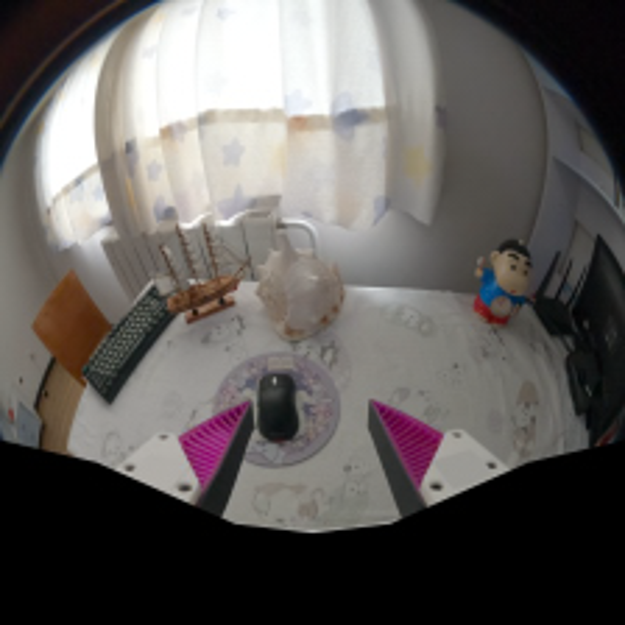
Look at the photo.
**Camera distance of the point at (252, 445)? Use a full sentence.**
The camera sees the point at (252, 445) at a depth of 34.8 cm.

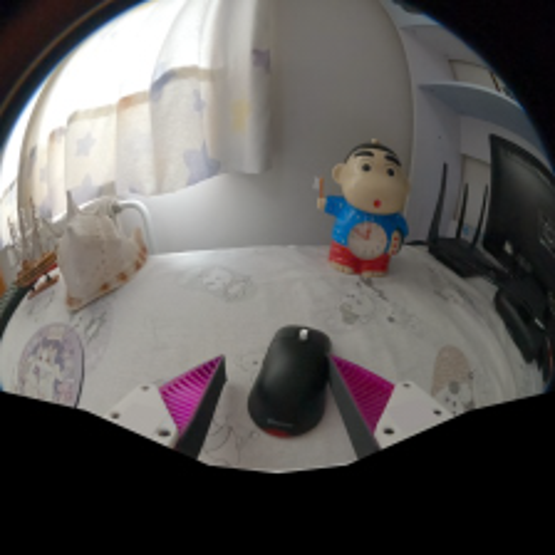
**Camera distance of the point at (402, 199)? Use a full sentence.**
The camera sees the point at (402, 199) at a depth of 26.8 cm.

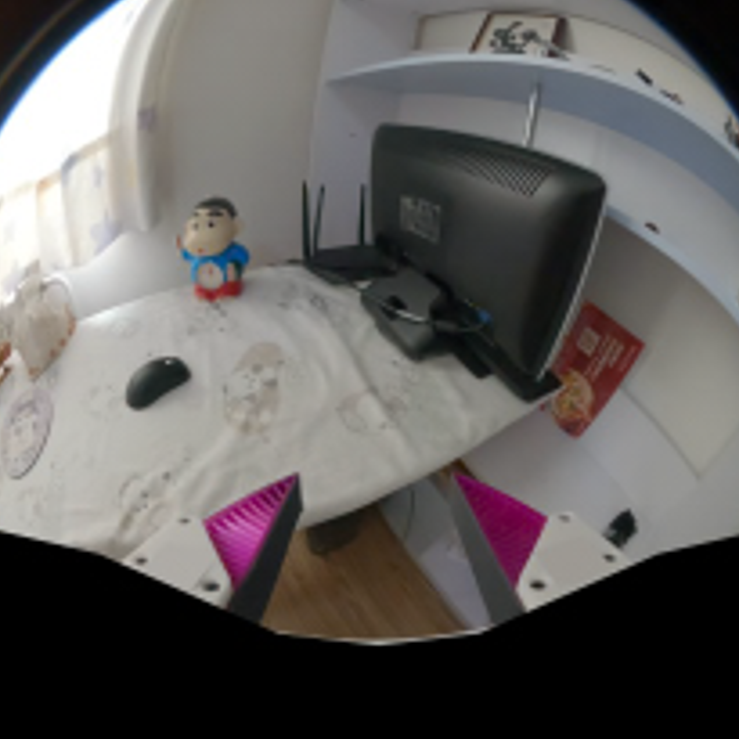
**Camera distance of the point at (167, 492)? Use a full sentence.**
The camera sees the point at (167, 492) at a depth of 31.5 cm.

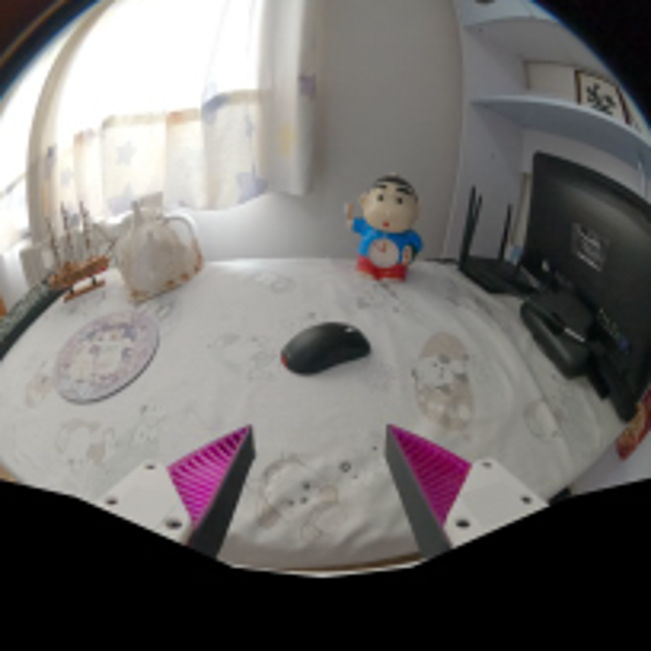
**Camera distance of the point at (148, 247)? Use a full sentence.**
The camera sees the point at (148, 247) at a depth of 43.4 cm.

